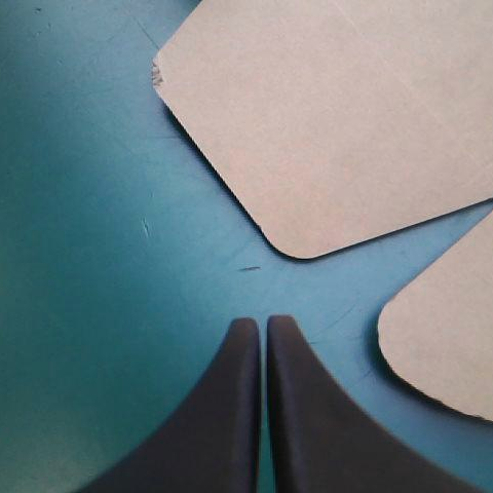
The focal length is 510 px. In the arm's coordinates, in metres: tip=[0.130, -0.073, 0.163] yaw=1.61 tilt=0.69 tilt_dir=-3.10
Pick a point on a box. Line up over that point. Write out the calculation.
Box: at (344, 123)
Spot straight below the gripper: (264, 371)
Offset right in the image ≈ 0.043 m
Offset up in the image ≈ 0.114 m
Image right, in the arm's axes = (cos(yaw), sin(yaw)) = (cos(1.61), sin(1.61)) = (-0.039, 0.999)
Image up, in the arm's axes = (-sin(yaw), cos(yaw)) = (-0.999, -0.039)
Move = offset right × image right + offset up × image up = 0.043 × (-0.039, 0.999) + 0.114 × (-0.999, -0.039) = (-0.116, 0.039) m
Goal = tip + move = (0.130, -0.073) + (-0.116, 0.039) = (0.014, -0.034) m
Length of the move = √((-0.116)² + 0.039²) = 0.122 m
Lined up to begin with (within 0.02 m)? 0.122 ≥ 0.02, so no
